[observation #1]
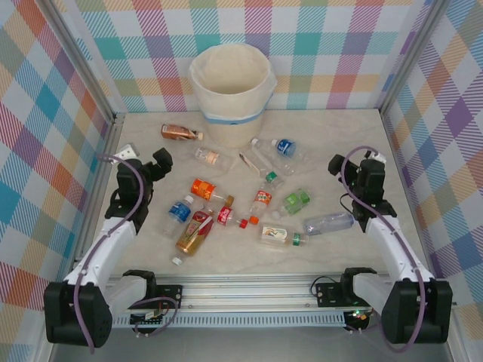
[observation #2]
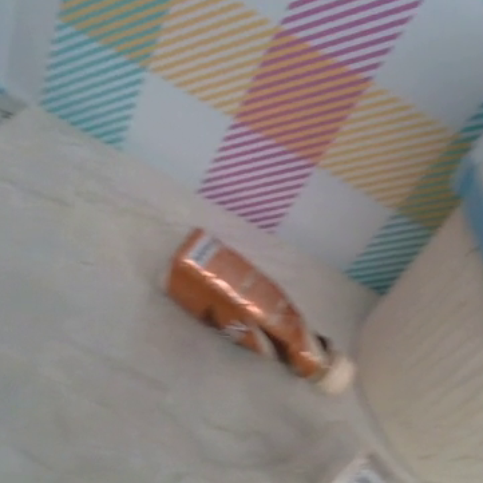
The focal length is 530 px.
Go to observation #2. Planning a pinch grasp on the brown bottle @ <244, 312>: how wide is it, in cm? Something like 5.0 centimeters.
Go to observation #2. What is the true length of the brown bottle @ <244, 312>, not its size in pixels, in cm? 16.3 centimeters.
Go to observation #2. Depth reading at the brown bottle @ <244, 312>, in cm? Depth: 36.8 centimeters.
